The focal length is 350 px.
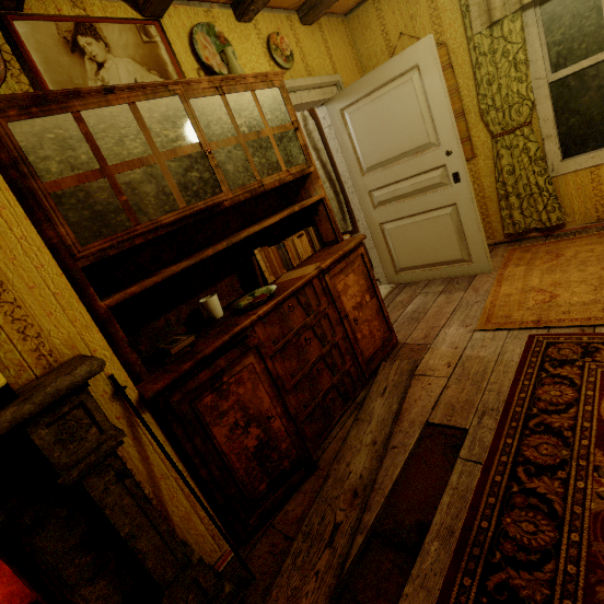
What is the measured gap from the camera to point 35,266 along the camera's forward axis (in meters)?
1.25

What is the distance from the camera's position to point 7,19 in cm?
167

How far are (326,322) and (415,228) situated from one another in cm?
187

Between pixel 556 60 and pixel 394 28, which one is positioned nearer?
pixel 556 60

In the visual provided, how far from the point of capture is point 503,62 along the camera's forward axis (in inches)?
124

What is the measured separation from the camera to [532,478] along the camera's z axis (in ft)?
4.93

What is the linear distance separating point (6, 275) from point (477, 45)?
3.97 m

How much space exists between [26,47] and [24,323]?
1.51 metres

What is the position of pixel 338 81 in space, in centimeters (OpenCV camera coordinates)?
(37, -223, 352)

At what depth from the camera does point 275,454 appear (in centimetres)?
187

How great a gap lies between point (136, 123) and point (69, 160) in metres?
0.36

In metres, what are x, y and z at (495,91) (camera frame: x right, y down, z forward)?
(1.80, -1.96, 3.28)

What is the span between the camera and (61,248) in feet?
4.60

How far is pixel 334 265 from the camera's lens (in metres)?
2.42

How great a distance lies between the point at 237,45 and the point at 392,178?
1.79 meters

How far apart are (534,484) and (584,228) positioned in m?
3.08

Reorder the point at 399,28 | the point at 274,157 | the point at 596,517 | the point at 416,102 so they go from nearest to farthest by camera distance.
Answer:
1. the point at 596,517
2. the point at 274,157
3. the point at 416,102
4. the point at 399,28

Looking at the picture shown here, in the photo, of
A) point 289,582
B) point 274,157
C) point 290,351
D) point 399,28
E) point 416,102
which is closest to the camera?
point 289,582

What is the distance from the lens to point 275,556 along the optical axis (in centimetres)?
164

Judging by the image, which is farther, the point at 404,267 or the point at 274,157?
the point at 404,267

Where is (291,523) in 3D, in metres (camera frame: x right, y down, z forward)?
(-0.05, 1.11, 1.77)

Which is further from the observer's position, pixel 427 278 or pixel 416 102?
pixel 427 278

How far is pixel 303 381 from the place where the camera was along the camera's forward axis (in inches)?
84.5
